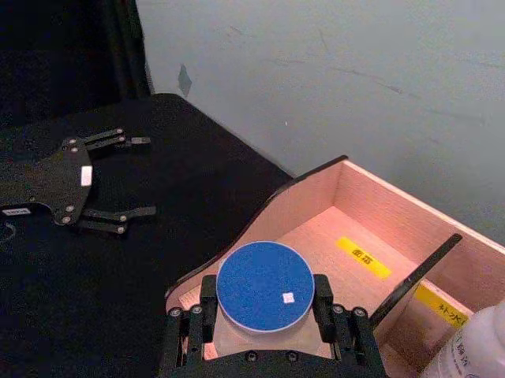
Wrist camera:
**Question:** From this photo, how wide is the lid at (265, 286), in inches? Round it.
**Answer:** around 2 inches

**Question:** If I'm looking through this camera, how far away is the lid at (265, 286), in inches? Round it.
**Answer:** around 6 inches

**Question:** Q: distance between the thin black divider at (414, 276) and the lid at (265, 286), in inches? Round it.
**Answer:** around 4 inches

